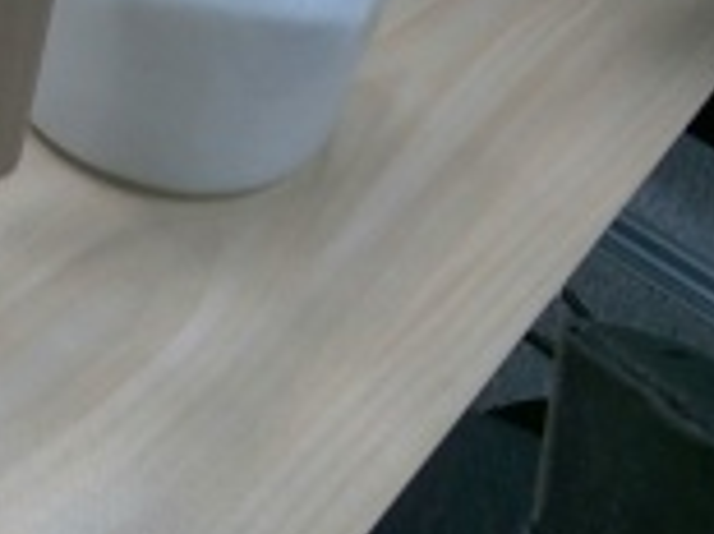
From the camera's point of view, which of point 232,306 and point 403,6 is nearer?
point 232,306

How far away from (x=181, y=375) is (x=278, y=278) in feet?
0.11

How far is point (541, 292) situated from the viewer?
0.23 m

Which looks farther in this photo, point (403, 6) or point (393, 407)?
point (403, 6)

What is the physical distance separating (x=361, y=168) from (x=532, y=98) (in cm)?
6.5

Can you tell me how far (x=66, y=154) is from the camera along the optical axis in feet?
0.69

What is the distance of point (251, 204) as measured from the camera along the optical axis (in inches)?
8.61

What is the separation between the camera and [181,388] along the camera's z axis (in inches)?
7.13

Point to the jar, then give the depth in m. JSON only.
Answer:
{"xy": [209, 11], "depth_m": 0.180}

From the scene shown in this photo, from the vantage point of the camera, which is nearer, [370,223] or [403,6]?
[370,223]

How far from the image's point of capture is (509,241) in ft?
0.79

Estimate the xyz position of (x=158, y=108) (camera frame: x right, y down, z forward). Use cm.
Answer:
(-3.9, -3.1, 19.4)

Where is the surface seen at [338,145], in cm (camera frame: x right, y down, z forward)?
(-0.5, -2.9, 24.2)

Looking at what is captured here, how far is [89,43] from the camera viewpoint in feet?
0.61

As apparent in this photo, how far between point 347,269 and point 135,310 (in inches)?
1.93

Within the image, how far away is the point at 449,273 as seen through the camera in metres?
0.23

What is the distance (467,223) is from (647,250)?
3.589ft

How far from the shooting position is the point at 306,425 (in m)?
0.19
